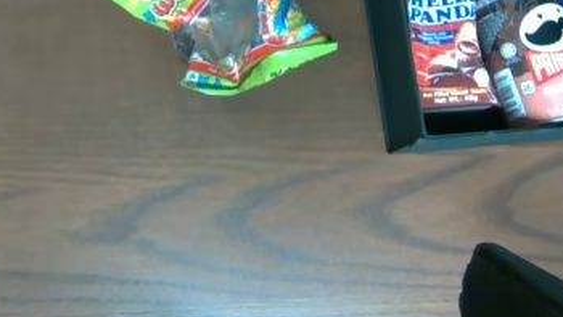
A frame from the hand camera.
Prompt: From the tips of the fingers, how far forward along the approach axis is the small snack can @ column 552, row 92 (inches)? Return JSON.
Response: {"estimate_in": 10}

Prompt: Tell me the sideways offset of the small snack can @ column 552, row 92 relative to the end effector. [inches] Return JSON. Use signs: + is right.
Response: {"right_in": 9}

